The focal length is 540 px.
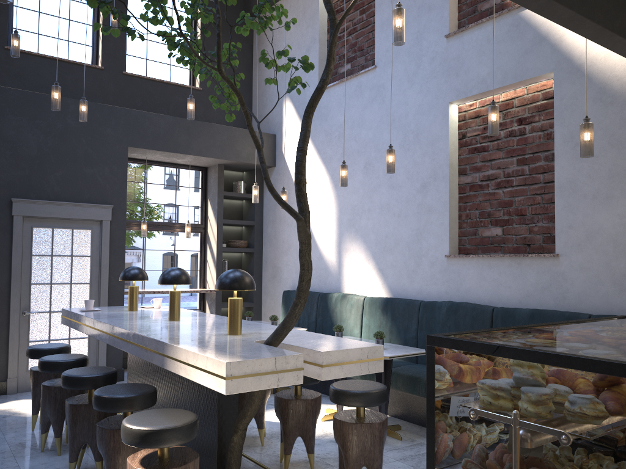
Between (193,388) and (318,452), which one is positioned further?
(318,452)

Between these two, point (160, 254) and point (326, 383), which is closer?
point (326, 383)

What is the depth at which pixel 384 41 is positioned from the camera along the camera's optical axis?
6.46 metres

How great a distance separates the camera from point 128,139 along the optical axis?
702 centimetres

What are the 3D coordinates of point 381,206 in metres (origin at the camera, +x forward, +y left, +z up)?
(6.40, -0.81, 0.39)

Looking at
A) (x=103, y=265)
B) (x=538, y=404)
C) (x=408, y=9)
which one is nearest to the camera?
(x=538, y=404)

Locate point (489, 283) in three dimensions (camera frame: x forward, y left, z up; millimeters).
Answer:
(5155, -1683, -413)

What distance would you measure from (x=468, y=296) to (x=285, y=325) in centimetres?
294

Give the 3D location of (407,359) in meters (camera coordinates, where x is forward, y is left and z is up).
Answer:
(5.70, -0.99, -1.26)

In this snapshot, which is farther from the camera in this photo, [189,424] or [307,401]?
[307,401]

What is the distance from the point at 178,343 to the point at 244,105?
1358 millimetres

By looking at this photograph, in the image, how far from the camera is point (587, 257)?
441 cm

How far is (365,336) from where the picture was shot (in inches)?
246

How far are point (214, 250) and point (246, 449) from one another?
4.17m

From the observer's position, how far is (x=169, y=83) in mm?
8148

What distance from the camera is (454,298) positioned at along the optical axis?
549 centimetres

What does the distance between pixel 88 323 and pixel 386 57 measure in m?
4.40

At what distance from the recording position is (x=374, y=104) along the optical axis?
21.5 ft

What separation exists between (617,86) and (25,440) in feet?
18.4

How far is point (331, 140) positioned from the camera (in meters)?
7.22

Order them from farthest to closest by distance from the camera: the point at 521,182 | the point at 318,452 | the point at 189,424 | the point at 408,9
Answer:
the point at 408,9
the point at 521,182
the point at 318,452
the point at 189,424

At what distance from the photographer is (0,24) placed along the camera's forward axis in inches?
270

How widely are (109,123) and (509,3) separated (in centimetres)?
484
